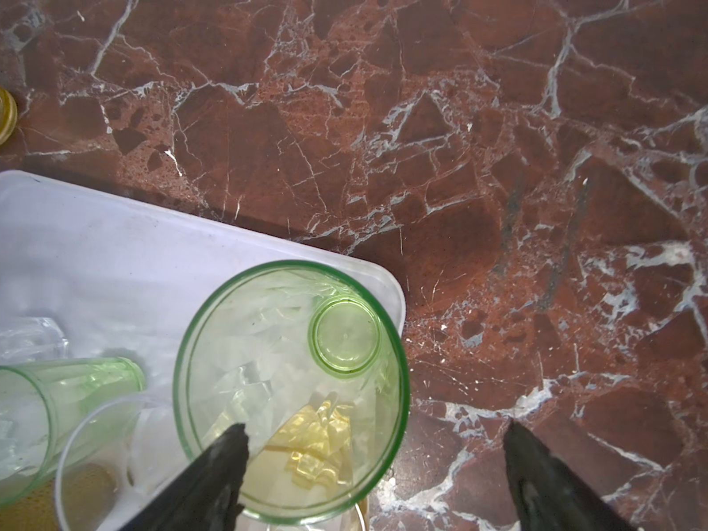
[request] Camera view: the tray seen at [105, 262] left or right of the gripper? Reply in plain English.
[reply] With respect to the fingers, the tray is located on the left.
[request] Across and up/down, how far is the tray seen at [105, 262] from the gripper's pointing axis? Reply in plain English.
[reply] In the gripper frame, pointing the fingers straight at the tray seen at [105, 262] calls for a shift of 23.5cm left and 2.4cm down.
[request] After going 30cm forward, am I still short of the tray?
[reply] No
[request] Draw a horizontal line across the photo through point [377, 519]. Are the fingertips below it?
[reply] No.
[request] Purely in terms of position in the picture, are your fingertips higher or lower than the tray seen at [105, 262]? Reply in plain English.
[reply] In the picture, the fingertips appear lower than the tray seen at [105, 262].
